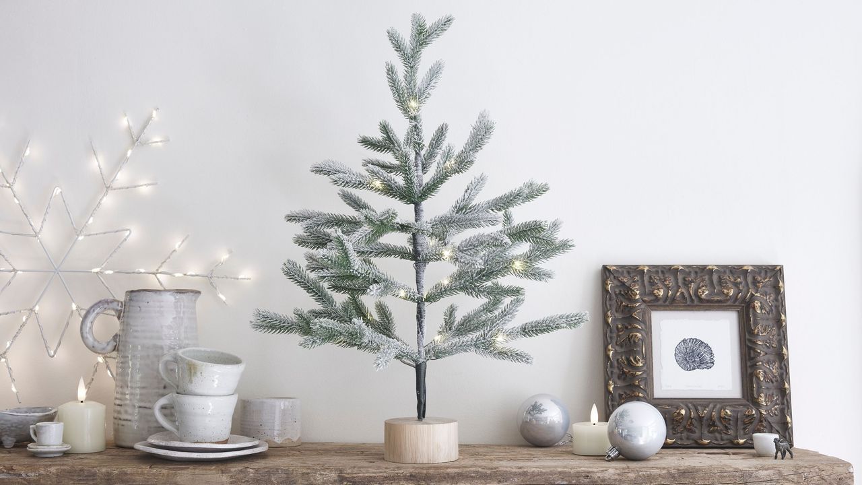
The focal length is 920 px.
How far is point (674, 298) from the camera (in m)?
1.382
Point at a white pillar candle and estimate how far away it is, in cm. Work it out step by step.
Location: (83, 423)
Edges: (79, 381), (88, 452)
Span in the image = √((88 − 79)² + (452 − 381)²) = 72 px
Physical span ≈ 9.9 cm
Depth = focal length × physical span / span in the image = 920 × 9.9 / 72 = 126.5 cm
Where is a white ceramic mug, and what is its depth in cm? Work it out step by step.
Location: (202, 371)
Edges: (159, 368), (242, 374)
Span in the image = √((242 − 159)² + (374 − 368)²) = 83 px
Physical span ≈ 11.1 cm
Depth = focal length × physical span / span in the image = 920 × 11.1 / 83 = 123.0 cm
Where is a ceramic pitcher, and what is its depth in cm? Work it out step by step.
Location: (143, 352)
Edges: (122, 445), (155, 290)
Span in the image = √((155 − 122)² + (445 − 290)²) = 158 px
Physical span ≈ 23.0 cm
Depth = focal length × physical span / span in the image = 920 × 23.0 / 158 = 133.9 cm
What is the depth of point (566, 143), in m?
1.452
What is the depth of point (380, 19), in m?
1.481
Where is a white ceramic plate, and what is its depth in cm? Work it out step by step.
Location: (196, 453)
Edges: (135, 448), (265, 450)
Span in the image = √((265 − 135)² + (450 − 448)²) = 130 px
Physical span ≈ 17.0 cm
Depth = focal length × physical span / span in the image = 920 × 17.0 / 130 = 120.3 cm
